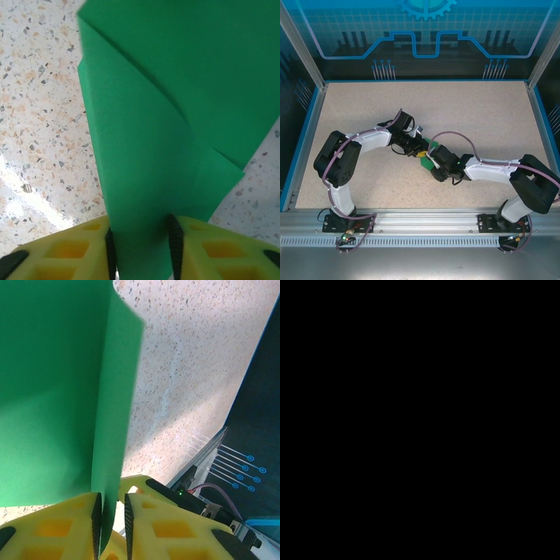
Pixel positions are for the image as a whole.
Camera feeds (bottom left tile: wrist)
The end effector reaches the green paper at (10, 396) with its fingertips after moving 47 mm left, 35 mm up and 30 mm forward.
